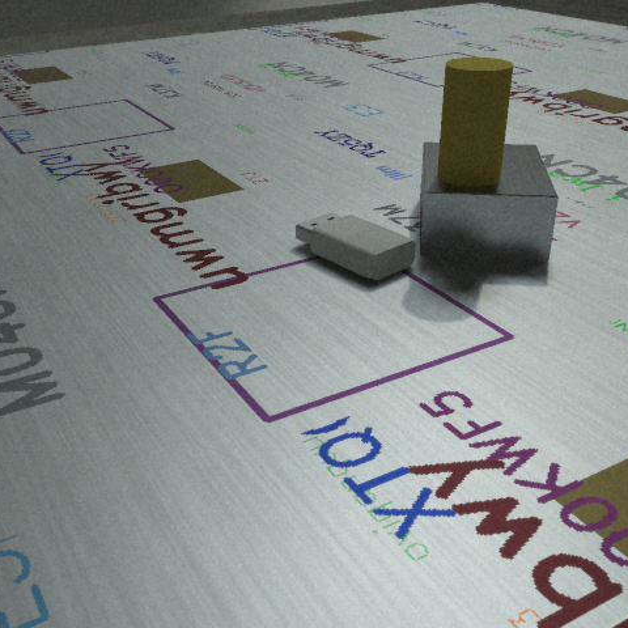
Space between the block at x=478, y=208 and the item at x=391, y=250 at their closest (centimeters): 0.8 cm
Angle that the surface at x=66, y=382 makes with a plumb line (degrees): 90 degrees
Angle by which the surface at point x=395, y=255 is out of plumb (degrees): 1 degree
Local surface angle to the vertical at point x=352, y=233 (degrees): 90 degrees
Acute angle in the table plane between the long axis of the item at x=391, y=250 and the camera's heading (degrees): 41 degrees
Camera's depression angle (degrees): 29 degrees
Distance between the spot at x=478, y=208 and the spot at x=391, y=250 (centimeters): 3.7 cm
